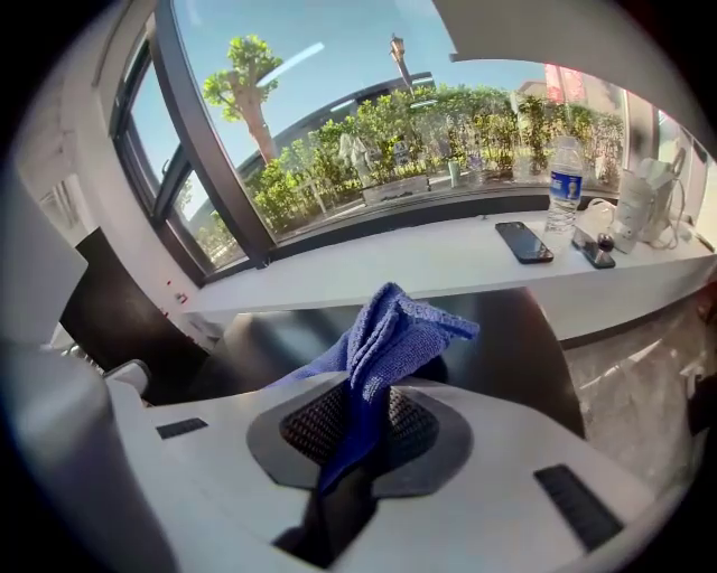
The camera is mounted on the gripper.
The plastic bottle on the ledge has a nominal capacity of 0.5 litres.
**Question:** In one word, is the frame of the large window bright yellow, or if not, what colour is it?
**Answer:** Black

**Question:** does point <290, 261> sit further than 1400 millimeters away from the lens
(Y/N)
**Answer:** N.

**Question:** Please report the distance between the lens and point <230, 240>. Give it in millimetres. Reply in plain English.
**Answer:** The camera's distance to point <230, 240> comes out to 795 millimeters.

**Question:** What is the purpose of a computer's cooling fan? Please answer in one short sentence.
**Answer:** A cooling fan moves air through the computer to carry heat away from its components.

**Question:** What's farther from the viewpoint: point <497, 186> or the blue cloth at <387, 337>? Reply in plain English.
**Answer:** Of the two, point <497, 186> and the blue cloth at <387, 337>, the farther is point <497, 186>.

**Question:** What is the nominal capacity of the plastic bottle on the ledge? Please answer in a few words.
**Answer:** 0.5 litres

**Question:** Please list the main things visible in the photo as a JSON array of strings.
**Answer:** ["cloth", "gripper", "window", "smartphone", "water bottle", "white ledge", "dark table", "hedge", "tree", "lamp post"]

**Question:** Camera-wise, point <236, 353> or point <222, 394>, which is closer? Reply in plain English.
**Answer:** Of the two, point <236, 353> and point <222, 394>, the one nearest the camera is point <222, 394>.

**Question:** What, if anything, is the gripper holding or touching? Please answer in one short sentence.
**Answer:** The gripper is holding a blue cloth.

